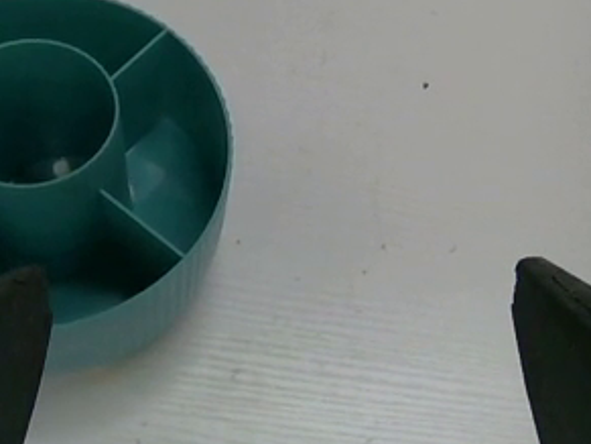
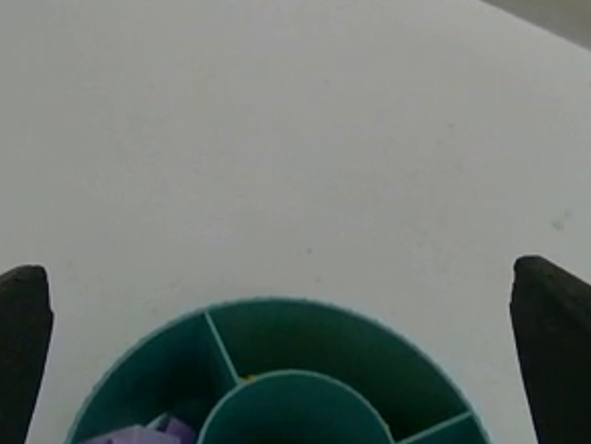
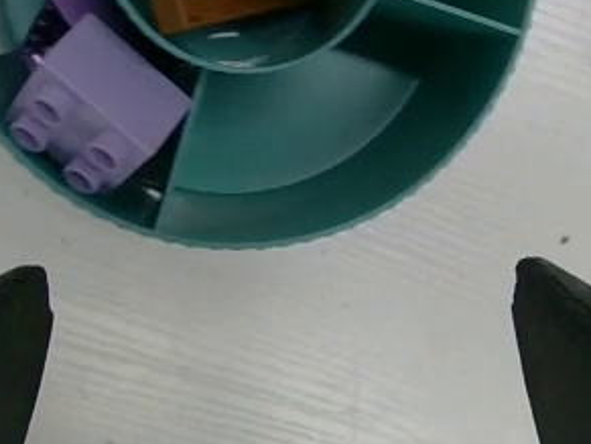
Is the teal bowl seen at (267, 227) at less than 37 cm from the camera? yes
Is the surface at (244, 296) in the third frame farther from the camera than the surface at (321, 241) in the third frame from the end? no
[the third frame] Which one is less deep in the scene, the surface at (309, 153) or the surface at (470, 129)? surface at (470, 129)
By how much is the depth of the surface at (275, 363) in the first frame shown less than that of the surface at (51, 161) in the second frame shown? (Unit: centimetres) 7.1
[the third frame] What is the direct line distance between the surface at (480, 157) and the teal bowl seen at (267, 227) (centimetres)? 12.0
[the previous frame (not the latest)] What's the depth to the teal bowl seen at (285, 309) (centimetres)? 31.0
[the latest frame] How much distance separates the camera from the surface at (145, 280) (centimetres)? 29.6
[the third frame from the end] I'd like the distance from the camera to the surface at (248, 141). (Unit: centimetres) 42.9
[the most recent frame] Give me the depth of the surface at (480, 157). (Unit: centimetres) 30.2
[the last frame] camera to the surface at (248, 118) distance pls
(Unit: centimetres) 26.3
